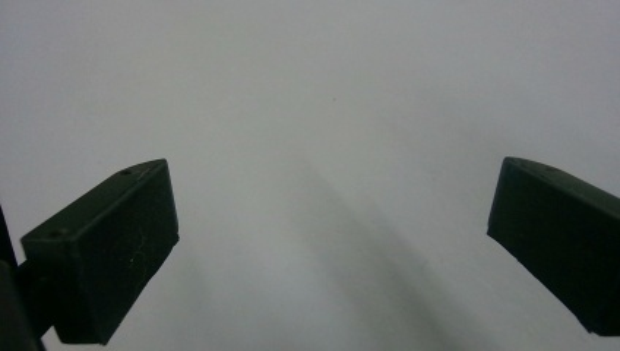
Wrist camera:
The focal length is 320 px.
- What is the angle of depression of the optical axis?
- 63°
